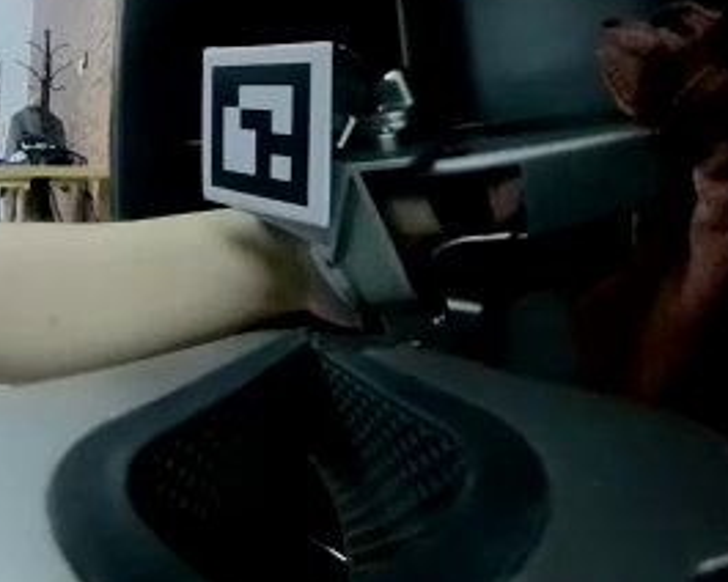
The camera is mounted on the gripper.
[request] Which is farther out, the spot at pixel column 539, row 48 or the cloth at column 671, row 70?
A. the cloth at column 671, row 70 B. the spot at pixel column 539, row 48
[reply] B
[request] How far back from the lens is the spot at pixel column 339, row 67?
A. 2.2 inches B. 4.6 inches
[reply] B
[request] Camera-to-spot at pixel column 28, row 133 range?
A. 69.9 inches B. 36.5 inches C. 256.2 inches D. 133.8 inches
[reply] A
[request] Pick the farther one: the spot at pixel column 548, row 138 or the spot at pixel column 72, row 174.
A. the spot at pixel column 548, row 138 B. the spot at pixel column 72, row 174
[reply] B
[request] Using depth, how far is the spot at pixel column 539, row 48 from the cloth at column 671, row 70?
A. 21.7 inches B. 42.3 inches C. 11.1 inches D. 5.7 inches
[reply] C
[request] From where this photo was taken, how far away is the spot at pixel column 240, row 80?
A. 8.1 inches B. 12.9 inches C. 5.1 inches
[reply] C
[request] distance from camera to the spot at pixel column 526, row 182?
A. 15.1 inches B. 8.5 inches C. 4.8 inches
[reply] C
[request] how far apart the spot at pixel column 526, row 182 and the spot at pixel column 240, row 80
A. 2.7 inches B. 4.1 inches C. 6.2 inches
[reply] B
